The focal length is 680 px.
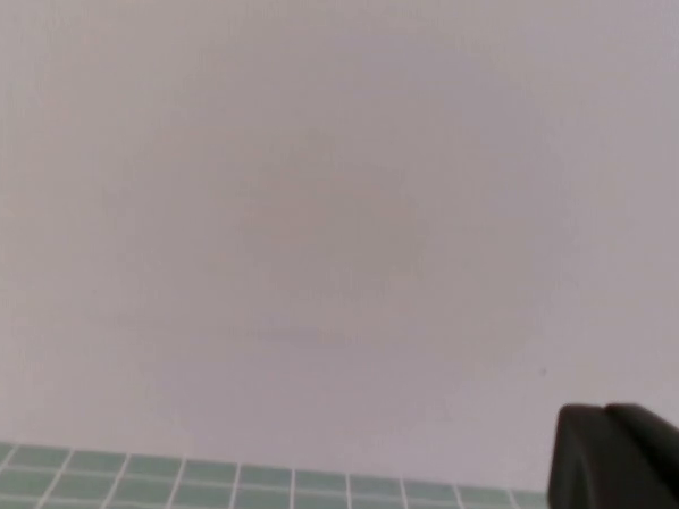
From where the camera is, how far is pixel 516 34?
1.701ft

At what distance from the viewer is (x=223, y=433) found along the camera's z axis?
60.2 centimetres

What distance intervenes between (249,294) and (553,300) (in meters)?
0.255

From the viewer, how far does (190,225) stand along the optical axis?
54.7 centimetres

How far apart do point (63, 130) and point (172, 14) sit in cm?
12.1

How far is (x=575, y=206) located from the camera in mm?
561

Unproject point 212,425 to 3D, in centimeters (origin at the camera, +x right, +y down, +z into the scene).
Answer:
(-11.1, 15.0, 60.0)

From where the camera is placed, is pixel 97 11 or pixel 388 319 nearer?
pixel 97 11

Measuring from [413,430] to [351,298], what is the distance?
0.449 ft

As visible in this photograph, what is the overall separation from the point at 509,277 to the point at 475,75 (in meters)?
0.167

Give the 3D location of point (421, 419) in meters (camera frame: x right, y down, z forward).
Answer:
(0.073, 0.146, 0.607)

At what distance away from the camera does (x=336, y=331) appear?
0.580m

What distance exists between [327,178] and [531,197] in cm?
16.5

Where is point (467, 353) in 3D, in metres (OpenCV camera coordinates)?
(0.110, 0.086, 0.591)

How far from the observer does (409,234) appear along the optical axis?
55.9 cm

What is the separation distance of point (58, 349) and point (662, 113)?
52.1 centimetres

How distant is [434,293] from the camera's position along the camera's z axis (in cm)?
57.4

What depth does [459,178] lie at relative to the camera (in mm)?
548

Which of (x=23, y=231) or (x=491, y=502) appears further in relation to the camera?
(x=491, y=502)

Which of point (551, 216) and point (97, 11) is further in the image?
point (551, 216)

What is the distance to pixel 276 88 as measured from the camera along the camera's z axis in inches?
20.44
